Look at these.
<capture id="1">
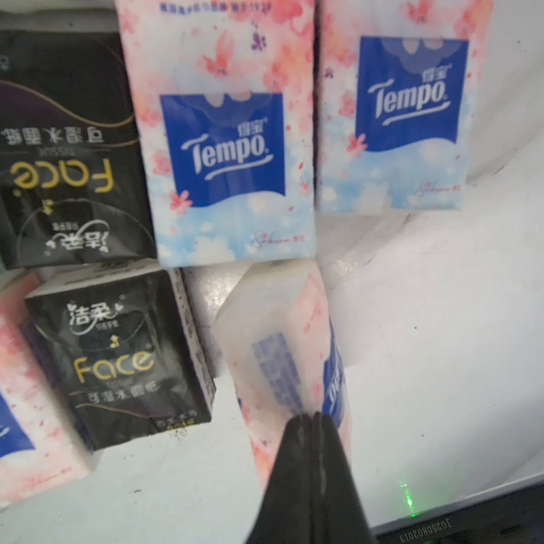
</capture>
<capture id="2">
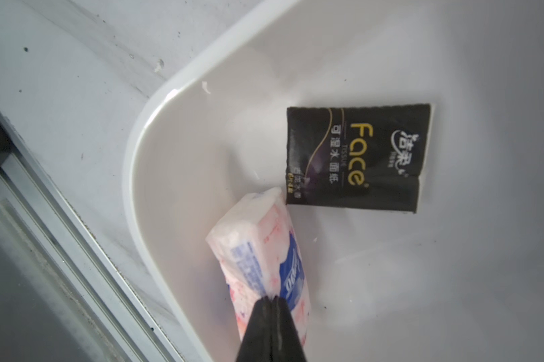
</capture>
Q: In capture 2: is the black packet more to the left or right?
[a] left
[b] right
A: b
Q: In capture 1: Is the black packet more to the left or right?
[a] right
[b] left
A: b
